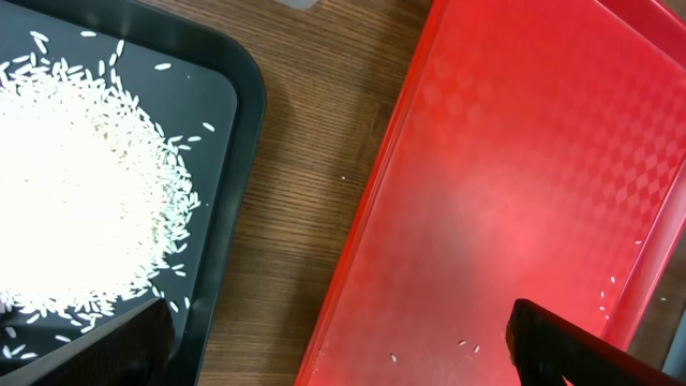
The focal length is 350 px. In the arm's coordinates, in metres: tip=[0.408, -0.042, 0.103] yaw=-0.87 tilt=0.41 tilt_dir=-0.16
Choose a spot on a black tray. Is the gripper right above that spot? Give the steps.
Black tray: at (212, 94)
Where the gripper would land: (280, 216)
Error right in the image: about -0.033 m
Error up in the image: about 0.066 m
Image right, in the arm's axes = (cos(yaw), sin(yaw)) = (cos(-0.87), sin(-0.87)) = (0.645, -0.764)
Image up, in the arm's axes = (-sin(yaw), cos(yaw)) = (0.764, 0.645)
Move = error right * image right + error up * image up = -0.033 * (0.645, -0.764) + 0.066 * (0.764, 0.645) = (0.029, 0.068) m
New position = tip + move = (0.408, -0.042) + (0.029, 0.068) = (0.437, 0.026) m
Distance to move = sqrt(0.029^2 + 0.068^2) = 0.074 m
Lined up (within 0.02 m)? 0.074 >= 0.02, so no
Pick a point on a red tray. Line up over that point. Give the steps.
Red tray: at (522, 205)
Where the gripper would land: (280, 216)
Error right in the image: about 0.176 m
Error up in the image: about -0.004 m
Image right, in the arm's axes = (cos(yaw), sin(yaw)) = (cos(-0.87), sin(-0.87)) = (0.645, -0.764)
Image up, in the arm's axes = (-sin(yaw), cos(yaw)) = (0.764, 0.645)
Move = error right * image right + error up * image up = 0.176 * (0.645, -0.764) + (-0.004) * (0.764, 0.645) = (0.110, -0.137) m
New position = tip + move = (0.408, -0.042) + (0.110, -0.137) = (0.518, -0.179) m
Distance to move = sqrt(0.110^2 + (-0.137)^2) = 0.176 m
Lined up before the move (within 0.02 m)? 0.176 >= 0.02, so no
